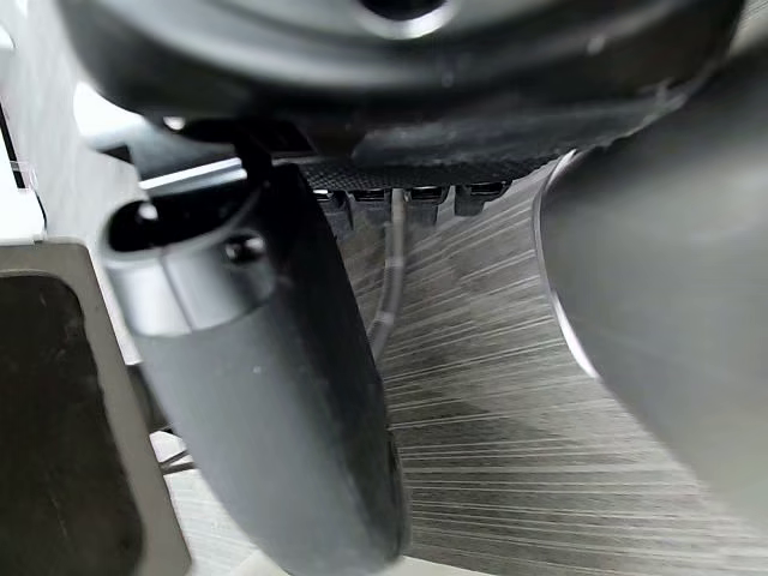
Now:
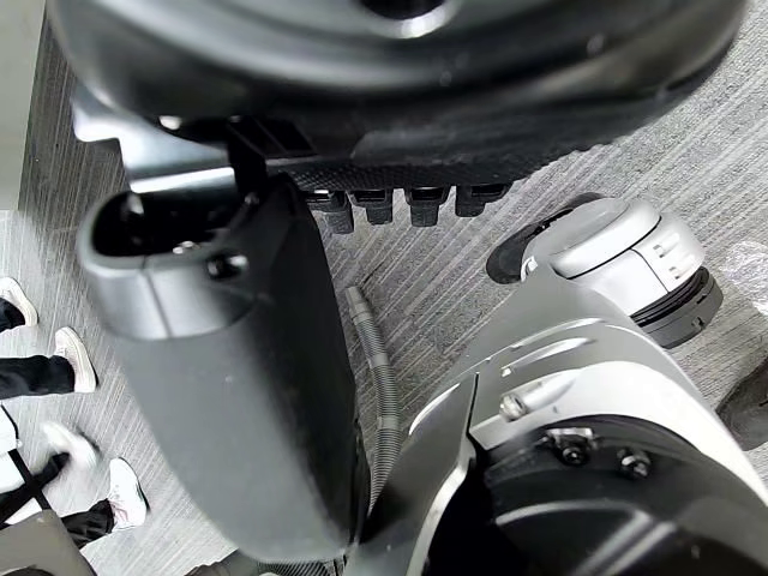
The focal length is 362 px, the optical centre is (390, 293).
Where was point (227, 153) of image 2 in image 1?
on the gripper
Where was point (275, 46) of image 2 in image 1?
on the gripper
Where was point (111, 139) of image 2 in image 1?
on the gripper
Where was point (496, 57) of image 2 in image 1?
on the gripper
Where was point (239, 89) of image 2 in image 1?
on the gripper
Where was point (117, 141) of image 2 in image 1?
on the gripper
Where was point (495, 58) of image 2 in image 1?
on the gripper
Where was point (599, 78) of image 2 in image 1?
on the gripper
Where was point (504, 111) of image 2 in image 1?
on the gripper
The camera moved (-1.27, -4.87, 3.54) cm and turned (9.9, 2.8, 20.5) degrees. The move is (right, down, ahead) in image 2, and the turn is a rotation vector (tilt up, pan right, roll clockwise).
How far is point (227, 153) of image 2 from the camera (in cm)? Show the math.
Same point in image 1: it moves with the camera, so can't triangulate
Depth ≈ 5.4 cm
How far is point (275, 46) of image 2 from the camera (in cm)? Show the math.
Same point in image 1: it moves with the camera, so can't triangulate
Depth ≈ 4.4 cm
